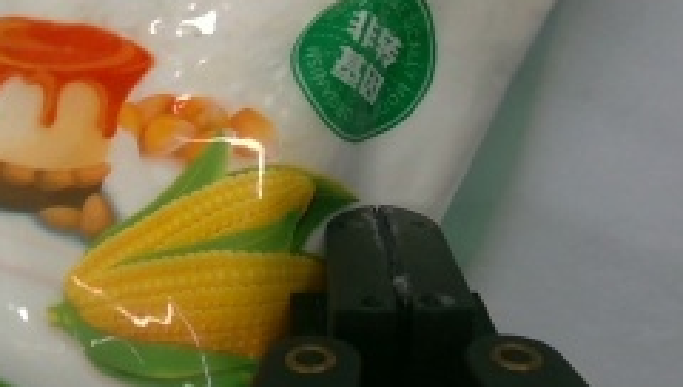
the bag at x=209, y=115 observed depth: 11 centimeters.
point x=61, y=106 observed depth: 10 centimeters.
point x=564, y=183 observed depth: 13 centimeters.
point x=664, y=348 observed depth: 11 centimeters.
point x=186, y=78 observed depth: 11 centimeters.
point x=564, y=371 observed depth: 7 centimeters.
